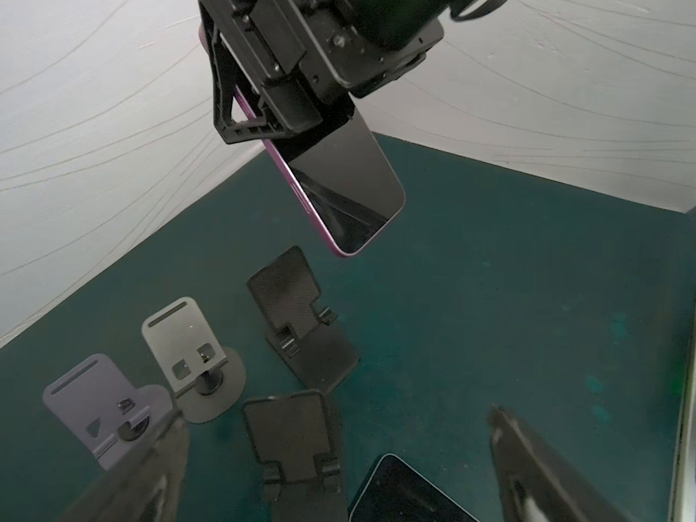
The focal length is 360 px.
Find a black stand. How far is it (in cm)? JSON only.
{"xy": [308, 326], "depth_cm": 41.3}
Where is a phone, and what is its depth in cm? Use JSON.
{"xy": [406, 520], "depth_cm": 32.0}
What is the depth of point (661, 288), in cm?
44.0
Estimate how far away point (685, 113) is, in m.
0.489
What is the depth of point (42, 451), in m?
0.407
